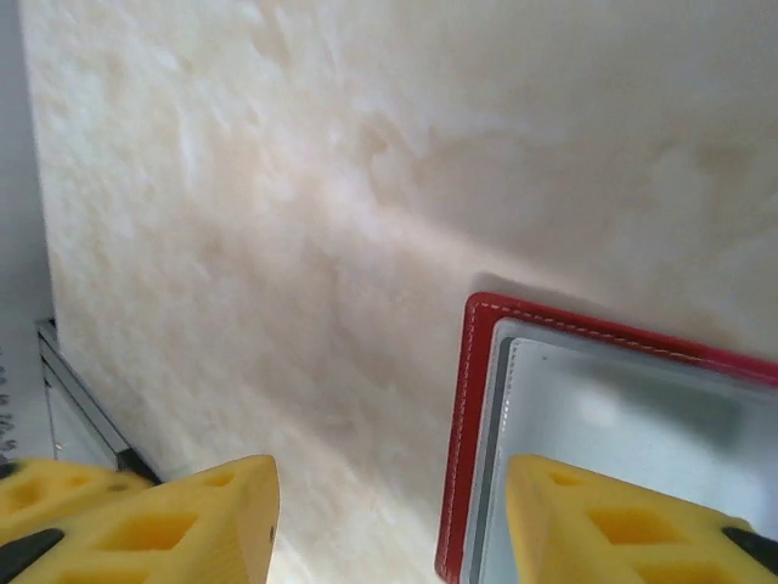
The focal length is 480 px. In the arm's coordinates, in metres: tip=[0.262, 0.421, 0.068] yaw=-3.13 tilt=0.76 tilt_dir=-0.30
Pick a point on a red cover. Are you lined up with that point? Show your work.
Red cover: at (488, 309)
Where the gripper would land if lowered straight down: (512, 396)
Gap right in the picture ~ -0.012 m
Gap up in the picture ~ 0.021 m
Picture right, in the arm's axes = (cos(yaw), sin(yaw)) = (cos(-3.13), sin(-3.13)) = (-1.000, -0.012)
Picture up, in the arm's axes = (-sin(yaw), cos(yaw)) = (0.012, -1.000)
Move = gap right * picture right + gap up * picture up = -0.012 * (-1.000, -0.012) + 0.021 * (0.012, -1.000) = (0.012, -0.021) m
Target = tip + move = (0.262, 0.421) + (0.012, -0.021) = (0.274, 0.400) m
Distance to move = sqrt(0.012**2 + (-0.021)**2) = 0.024 m
Lined up (within 0.02 m)? 0.024 >= 0.02, so no
